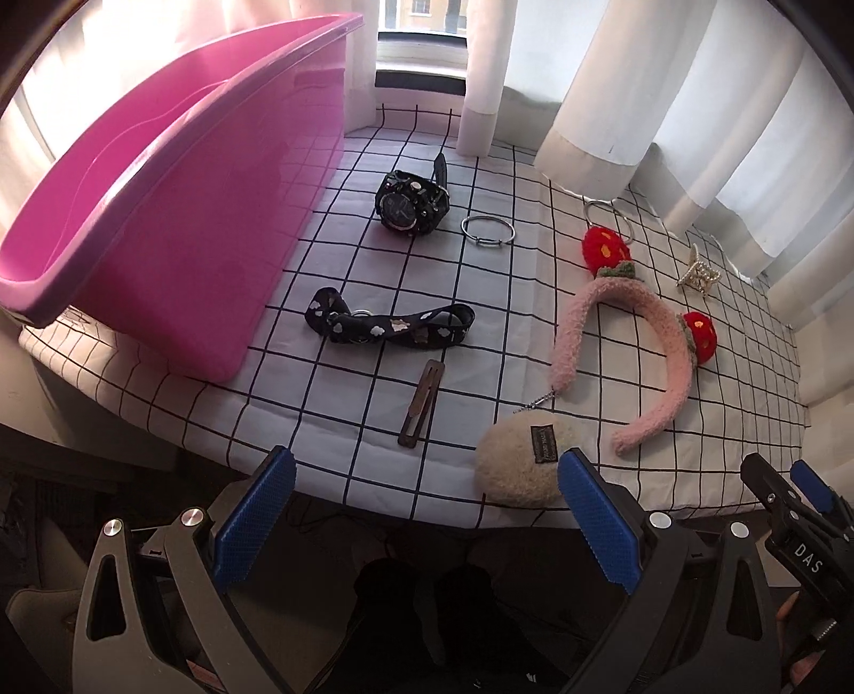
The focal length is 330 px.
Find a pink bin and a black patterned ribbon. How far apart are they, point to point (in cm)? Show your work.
Pink bin: pixel (167, 222), depth ~ 10.6 cm
Black patterned ribbon: pixel (434, 329), depth ~ 25.4 cm
Offset in the image plane ~ 13.2 cm
Depth offset = 25.4 - 10.6 = 14.8 cm
Straight-line distance = sqrt(offset in the image plane**2 + depth offset**2) = sqrt(13.2**2 + 14.8**2) = 19.8 cm
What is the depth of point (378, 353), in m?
0.25
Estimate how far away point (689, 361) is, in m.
0.24
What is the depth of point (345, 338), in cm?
24.5
